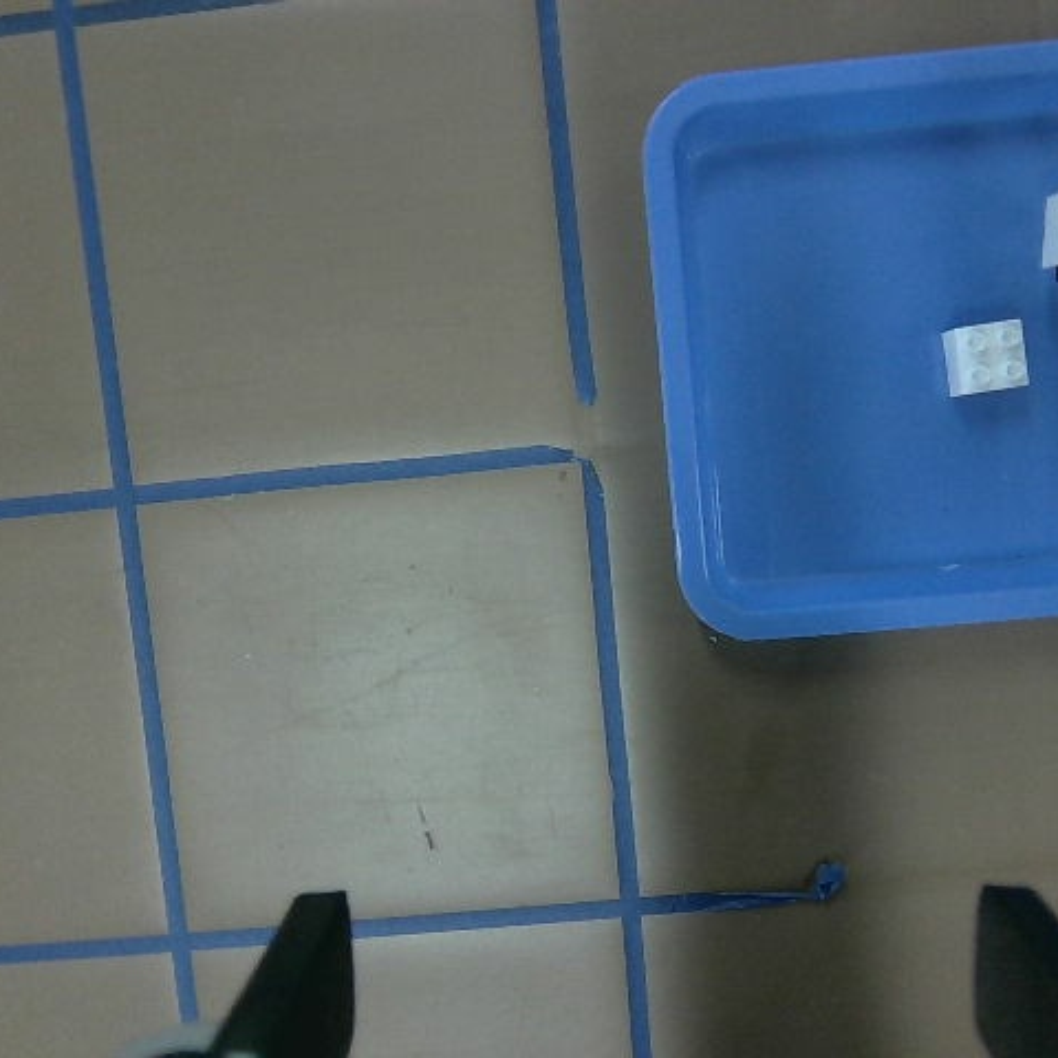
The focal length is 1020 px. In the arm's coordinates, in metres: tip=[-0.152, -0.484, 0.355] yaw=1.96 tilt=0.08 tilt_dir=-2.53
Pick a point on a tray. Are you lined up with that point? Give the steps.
Tray: pixel (845, 210)
Where the gripper would land: (633, 620)
Gap right in the picture ≈ 0.109 m
Gap up in the picture ≈ 0.202 m
Picture right, in the arm's axes = (cos(yaw), sin(yaw)) = (cos(1.96), sin(1.96)) = (-0.379, 0.925)
Picture up, in the arm's axes = (-sin(yaw), cos(yaw)) = (-0.925, -0.379)
Move = gap right × picture right + gap up × picture up = 0.109 × (-0.379, 0.925) + 0.202 × (-0.925, -0.379) = (-0.228, 0.024) m
Goal = tip + move = (-0.152, -0.484) + (-0.228, 0.024) = (-0.380, -0.460) m
Distance to move = √((-0.228)² + 0.024²) = 0.229 m
Lined up (within 0.02 m)? 0.229 ≥ 0.02, so no
